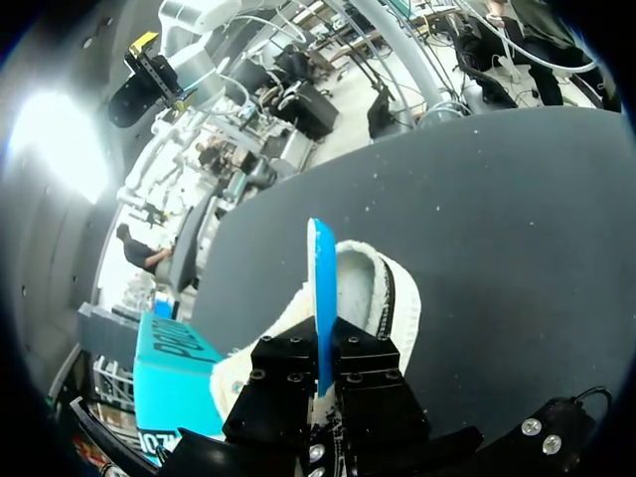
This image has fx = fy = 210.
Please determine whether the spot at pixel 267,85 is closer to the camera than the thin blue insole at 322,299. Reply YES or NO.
NO
